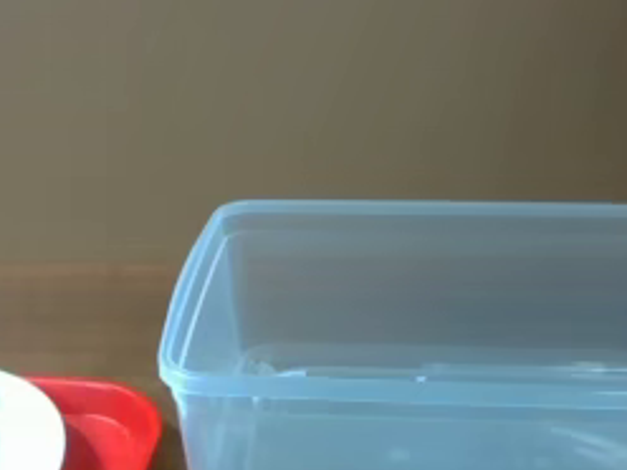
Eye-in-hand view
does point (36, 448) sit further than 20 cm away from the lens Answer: Yes.
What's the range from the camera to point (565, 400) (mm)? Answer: Point (565, 400) appears at a camera distance of 278 mm.
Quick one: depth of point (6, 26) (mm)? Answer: Point (6, 26) sits 562 mm from the camera.
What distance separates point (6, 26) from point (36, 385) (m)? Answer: Point (6, 26) and point (36, 385) sit about 0.262 m from each other.
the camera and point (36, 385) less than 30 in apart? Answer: Yes.
